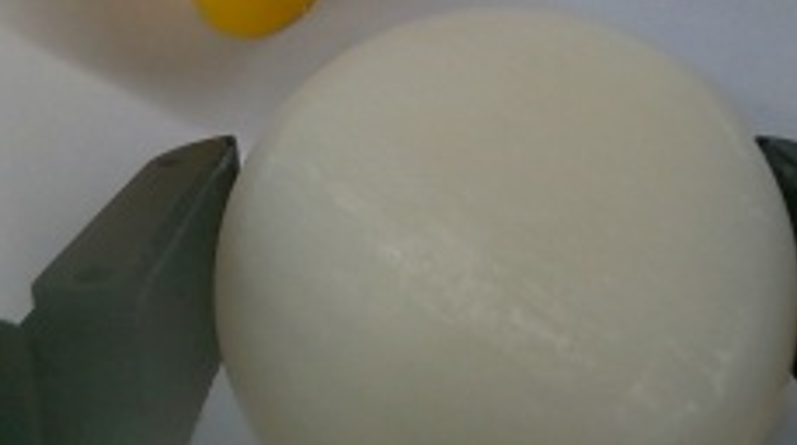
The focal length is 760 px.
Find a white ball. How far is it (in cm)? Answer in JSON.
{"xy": [506, 252], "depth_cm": 7.4}
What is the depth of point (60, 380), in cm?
6.6
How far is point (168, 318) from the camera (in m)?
0.072
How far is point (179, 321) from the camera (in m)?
0.075
